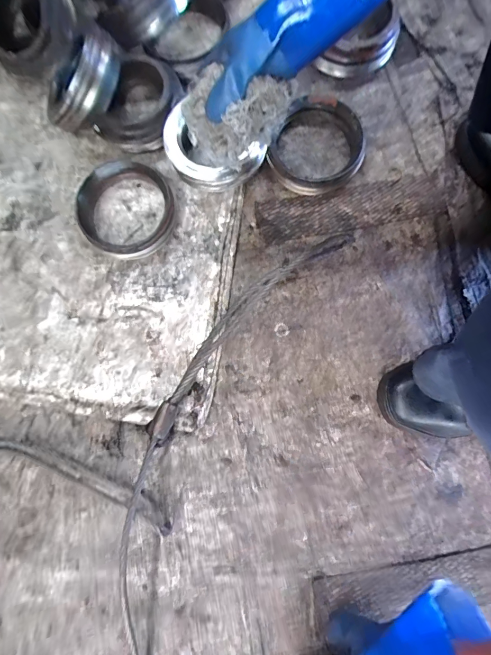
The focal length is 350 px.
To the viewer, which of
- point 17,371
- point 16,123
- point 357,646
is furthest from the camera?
point 16,123

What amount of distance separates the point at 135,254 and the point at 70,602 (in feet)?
1.65

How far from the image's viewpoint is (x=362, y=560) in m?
0.48

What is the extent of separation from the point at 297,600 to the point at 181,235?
1.822ft

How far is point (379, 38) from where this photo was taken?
552 millimetres

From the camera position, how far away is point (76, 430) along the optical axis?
52.6 centimetres

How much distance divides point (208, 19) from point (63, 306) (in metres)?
0.56

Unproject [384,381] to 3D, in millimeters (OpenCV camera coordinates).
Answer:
(202, 78, 512)

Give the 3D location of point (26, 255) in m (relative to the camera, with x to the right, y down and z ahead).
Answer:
(-0.357, -0.117, 0.575)

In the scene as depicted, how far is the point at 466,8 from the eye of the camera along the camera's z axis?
609mm

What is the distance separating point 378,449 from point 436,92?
58.8cm

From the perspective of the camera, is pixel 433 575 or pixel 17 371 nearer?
pixel 433 575

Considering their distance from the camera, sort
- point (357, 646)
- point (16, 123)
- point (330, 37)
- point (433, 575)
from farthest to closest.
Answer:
point (16, 123) → point (433, 575) → point (357, 646) → point (330, 37)

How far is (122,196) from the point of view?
1.931 feet

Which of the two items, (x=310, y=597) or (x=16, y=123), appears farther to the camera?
(x=16, y=123)

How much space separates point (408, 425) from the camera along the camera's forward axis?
0.48 meters

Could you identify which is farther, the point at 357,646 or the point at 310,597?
the point at 310,597

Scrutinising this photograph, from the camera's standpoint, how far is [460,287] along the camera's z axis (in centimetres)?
54.0

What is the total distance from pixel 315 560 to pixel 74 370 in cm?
44.3

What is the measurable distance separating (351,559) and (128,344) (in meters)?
0.44

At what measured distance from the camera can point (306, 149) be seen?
1.910 feet

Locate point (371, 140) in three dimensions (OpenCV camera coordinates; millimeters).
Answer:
(208, -309, 583)

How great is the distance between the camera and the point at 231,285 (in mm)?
552
